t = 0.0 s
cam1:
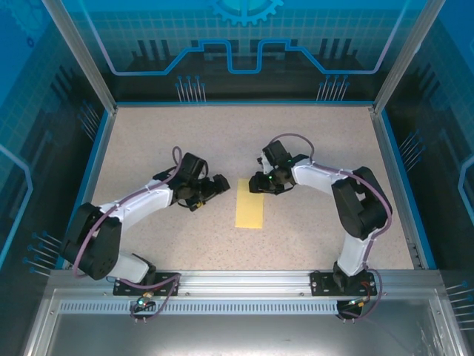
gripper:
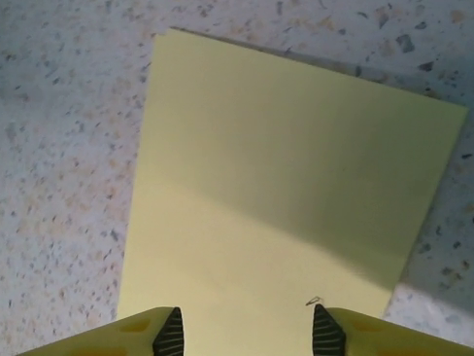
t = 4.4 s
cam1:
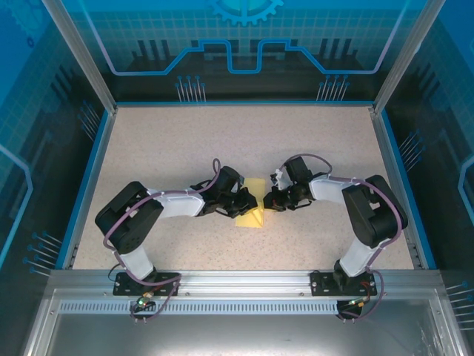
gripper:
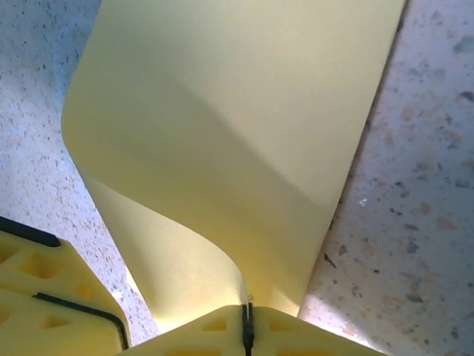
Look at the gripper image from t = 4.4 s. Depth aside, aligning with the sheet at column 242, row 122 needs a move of 2 millimetres to the left and 44 millimetres up.
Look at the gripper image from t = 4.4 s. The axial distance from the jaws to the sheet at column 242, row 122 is 24 millimetres.
